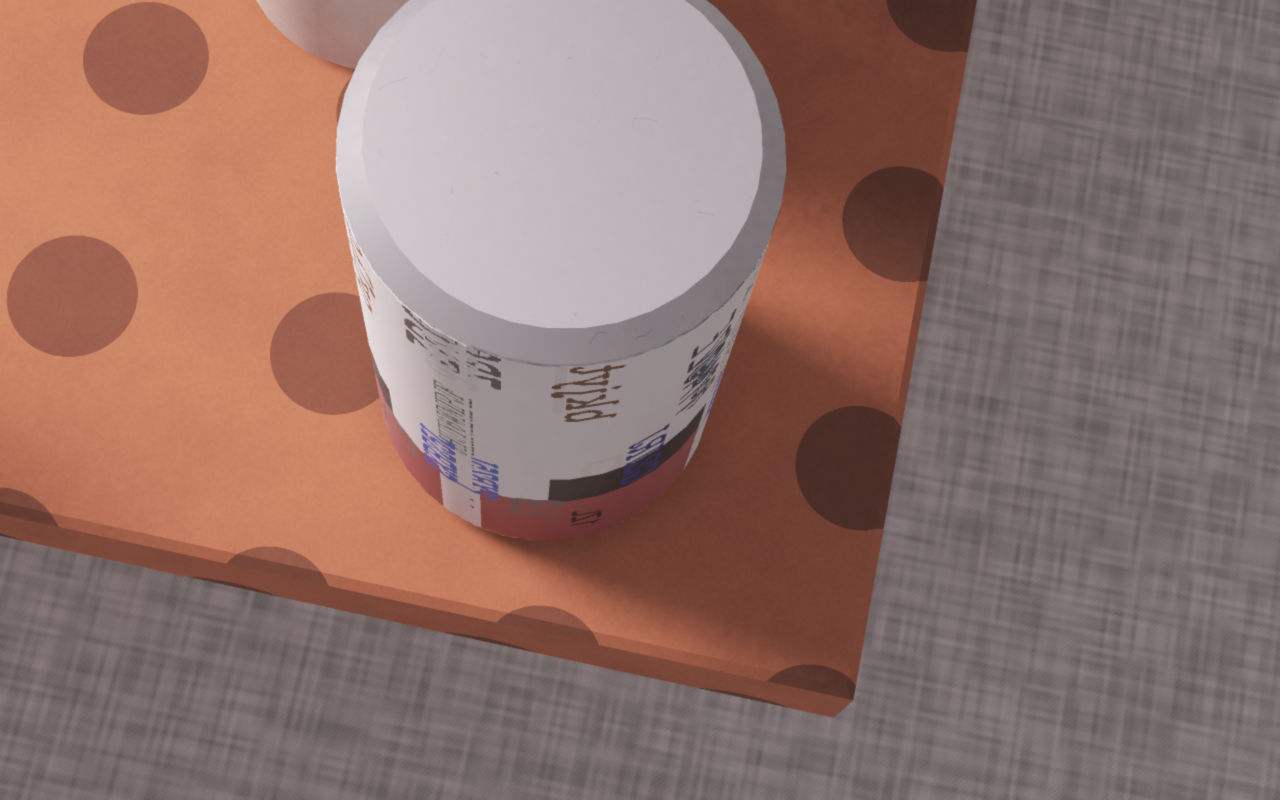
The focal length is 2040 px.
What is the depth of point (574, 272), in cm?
29.0
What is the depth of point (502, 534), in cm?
39.7
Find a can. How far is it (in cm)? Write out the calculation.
Pixel: (555, 244)
Edge pixels: (355, 270), (758, 270)
Apparent size = 758 − 355 = 403 px
Physical size ≈ 6.0 cm
Distance from the camera = focal length × physical size ÷ apparent size = 2040 × 6.0 ÷ 403 = 30.4 cm
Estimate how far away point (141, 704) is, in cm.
115.4
